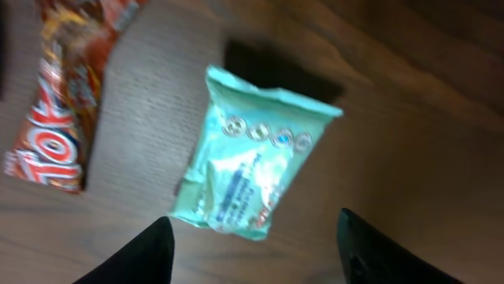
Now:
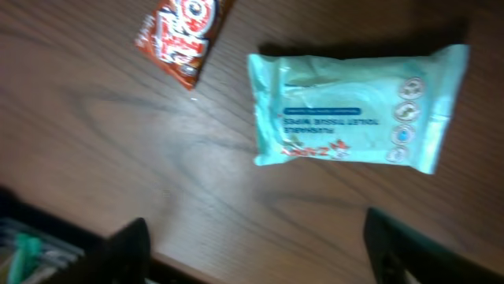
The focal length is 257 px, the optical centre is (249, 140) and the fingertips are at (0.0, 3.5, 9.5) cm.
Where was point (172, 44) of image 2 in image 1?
[42, 171]
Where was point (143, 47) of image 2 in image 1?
[14, 176]
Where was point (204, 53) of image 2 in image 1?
[81, 171]
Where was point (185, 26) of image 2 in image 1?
[49, 158]
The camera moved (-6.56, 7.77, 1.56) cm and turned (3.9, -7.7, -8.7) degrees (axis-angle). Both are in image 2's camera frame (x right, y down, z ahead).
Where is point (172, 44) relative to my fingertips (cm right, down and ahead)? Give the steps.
In image 1: (42, 171)
Lens distortion: small
With the camera's turn undone = (42, 171) rotated by (-3.9, 7.7, 8.7) degrees = (89, 159)
Shift in y = 159 - 44 = 115 px
Pixels from centre = 159 - 140 = 19 px
Depth = (focal length * move down - pixels from centre * move ahead) / shift = (257 * 7.77 - 19 * 1.56) / 115 = (1996.89 - 29.64) / 115 = 1967.25 / 115 = 17.1 cm
Right of the camera = (x - centre x) * depth / focal length = (172 - 249) * 17.1 / 257 = -5.1 cm
Down from the camera = (y - centre y) * depth / focal length = (44 - 140) * 17.1 / 257 = -6.4 cm
Offset = (right, down, depth) - fingertips = (-5.1, -6.4, 17.1) - (0.0, 3.5, 9.5) = (-5.1, -9.9, 7.6) cm
Between the fingers? no
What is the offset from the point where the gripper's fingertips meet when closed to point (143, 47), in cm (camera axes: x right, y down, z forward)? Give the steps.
In image 1: (14, 176)
Lens distortion: small
With the camera's turn undone = (14, 176) rotated by (-3.9, 7.7, 8.7) degrees = (66, 159)
Shift in y = 159 - 47 = 112 px
Pixels from centre = 159 - 140 = 19 px
Depth = (focal length * move down - pixels from centre * move ahead) / shift = (257 * 7.77 - 19 * 1.56) / 112 = (1996.89 - 29.64) / 112 = 1967.25 / 112 = 17.6 cm
Right of the camera = (x - centre x) * depth / focal length = (143 - 249) * 17.6 / 257 = -7.3 cm
Down from the camera = (y - centre y) * depth / focal length = (47 - 140) * 17.6 / 257 = -6.4 cm
Offset = (right, down, depth) - fingertips = (-7.3, -6.4, 17.6) - (0.0, 3.5, 9.5) = (-7.3, -9.9, 8.1) cm
Between the fingers? no
